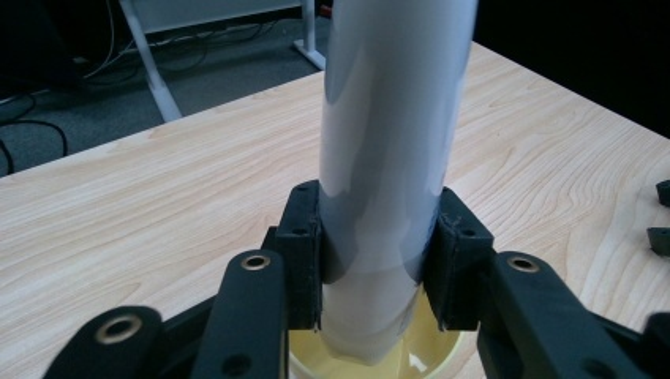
In the real scene, the spot at (x=143, y=210) and the spot at (x=261, y=139) are separated by 5 inches, point to point.
In the real scene, the spot at (x=275, y=56) and the spot at (x=56, y=223) are separated by 65 inches, point to point.
In the real scene, the spot at (x=541, y=225) and the spot at (x=184, y=236) are separated by 12 inches, point to point.
Measured from the camera, the spot at (x=261, y=139) is 14 inches away.
The camera is separated from the spot at (x=56, y=223) by 11 inches.
In camera coordinates, the spot at (x=184, y=236) has a depth of 11 inches.
The scene depth at the spot at (x=541, y=225) is 12 inches.
The distance from the camera to the spot at (x=648, y=281) is 10 inches.
